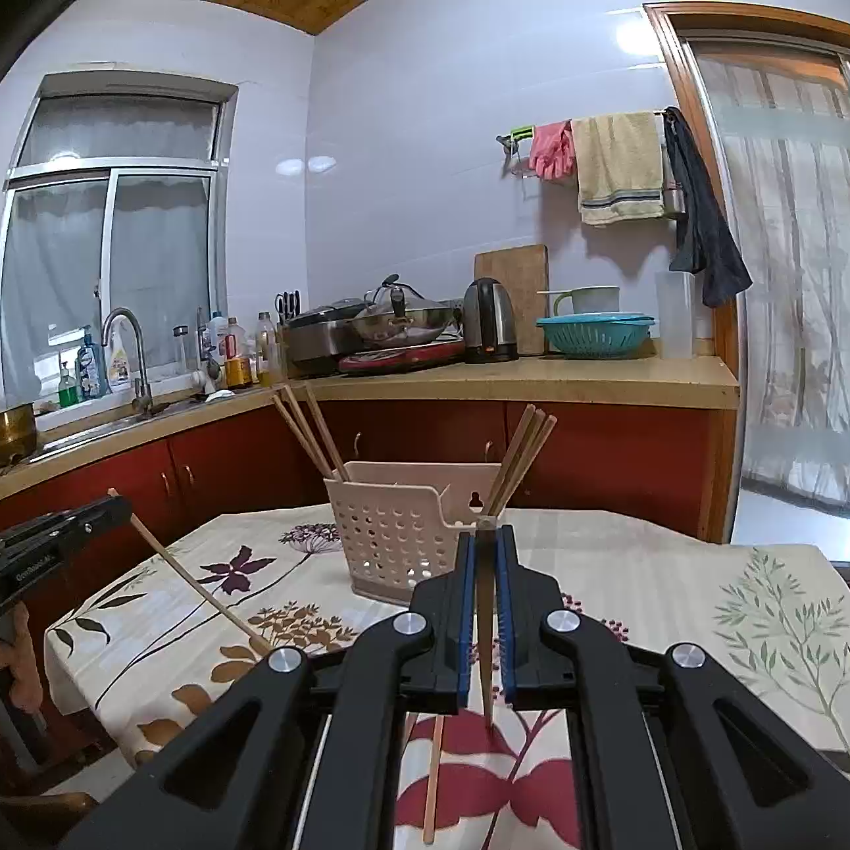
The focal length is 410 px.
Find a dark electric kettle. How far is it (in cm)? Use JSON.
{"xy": [488, 325], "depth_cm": 101.1}
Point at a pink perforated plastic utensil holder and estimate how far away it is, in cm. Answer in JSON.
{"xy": [400, 518], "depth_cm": 37.8}
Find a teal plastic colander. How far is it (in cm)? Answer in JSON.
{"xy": [598, 333], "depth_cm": 89.0}
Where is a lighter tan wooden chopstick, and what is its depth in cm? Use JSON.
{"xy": [437, 731], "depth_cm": 24.7}
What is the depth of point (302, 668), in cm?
6.5
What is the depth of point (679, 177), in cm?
80.7
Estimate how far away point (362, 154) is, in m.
1.362
